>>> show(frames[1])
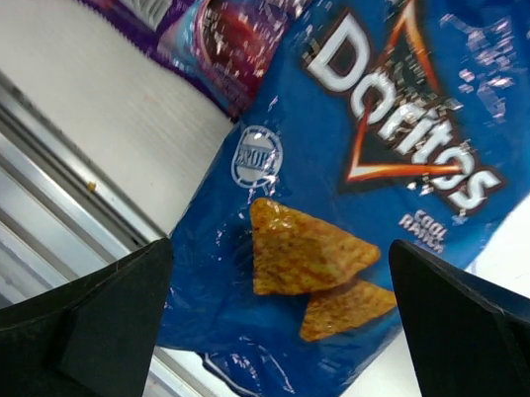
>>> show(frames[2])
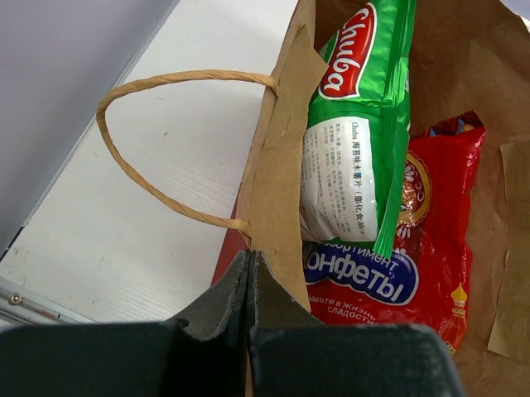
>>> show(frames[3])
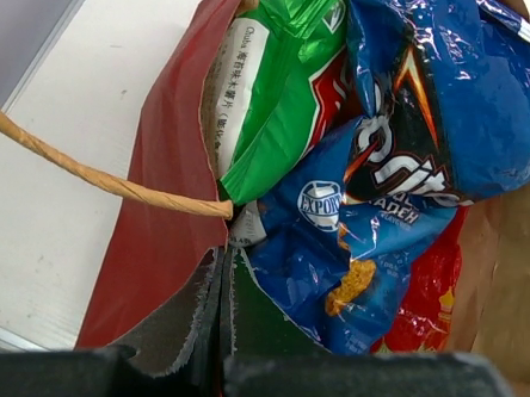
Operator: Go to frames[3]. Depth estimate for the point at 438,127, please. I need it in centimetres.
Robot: 20.5cm
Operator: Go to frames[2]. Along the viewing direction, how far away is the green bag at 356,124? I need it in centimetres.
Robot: 17.0cm
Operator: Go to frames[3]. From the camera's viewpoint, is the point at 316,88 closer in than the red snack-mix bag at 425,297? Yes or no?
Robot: yes
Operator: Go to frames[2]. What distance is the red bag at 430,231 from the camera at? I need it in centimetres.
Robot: 26.0cm
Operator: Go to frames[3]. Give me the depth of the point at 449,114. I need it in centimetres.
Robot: 20.1cm
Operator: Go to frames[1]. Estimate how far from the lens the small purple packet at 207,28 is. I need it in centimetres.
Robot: 19.7cm
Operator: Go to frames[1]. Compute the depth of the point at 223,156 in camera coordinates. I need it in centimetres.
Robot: 19.5cm
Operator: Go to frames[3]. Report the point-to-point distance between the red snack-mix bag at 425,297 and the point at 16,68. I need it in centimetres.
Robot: 40.1cm
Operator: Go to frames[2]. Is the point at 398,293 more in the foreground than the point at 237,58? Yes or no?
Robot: yes
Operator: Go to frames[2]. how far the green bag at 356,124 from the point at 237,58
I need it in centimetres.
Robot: 32.2cm
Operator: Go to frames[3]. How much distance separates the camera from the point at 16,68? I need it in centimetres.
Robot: 41.8cm
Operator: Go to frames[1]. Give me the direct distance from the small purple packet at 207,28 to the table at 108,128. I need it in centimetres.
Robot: 9.4cm
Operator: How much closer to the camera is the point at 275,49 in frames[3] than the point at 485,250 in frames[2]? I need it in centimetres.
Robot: 5.1cm
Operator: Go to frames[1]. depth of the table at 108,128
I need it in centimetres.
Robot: 24.6cm
